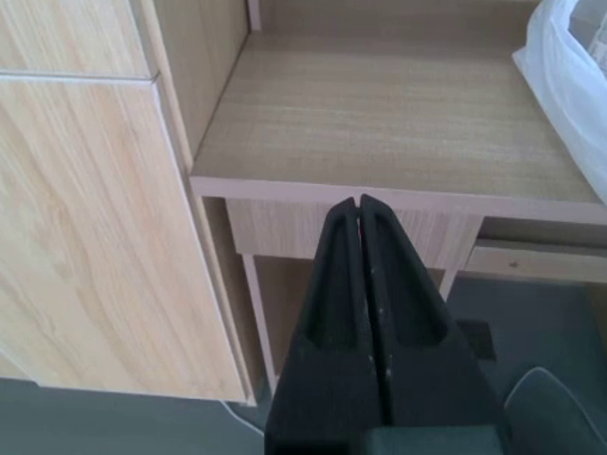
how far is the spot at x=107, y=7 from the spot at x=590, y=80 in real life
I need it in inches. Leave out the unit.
17
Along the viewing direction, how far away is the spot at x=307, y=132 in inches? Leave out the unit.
21
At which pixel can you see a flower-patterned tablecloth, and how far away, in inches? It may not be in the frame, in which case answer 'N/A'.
N/A
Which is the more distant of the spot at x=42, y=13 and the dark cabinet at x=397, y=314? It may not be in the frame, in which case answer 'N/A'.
N/A
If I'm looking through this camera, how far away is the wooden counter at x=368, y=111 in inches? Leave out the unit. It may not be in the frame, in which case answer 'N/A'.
22
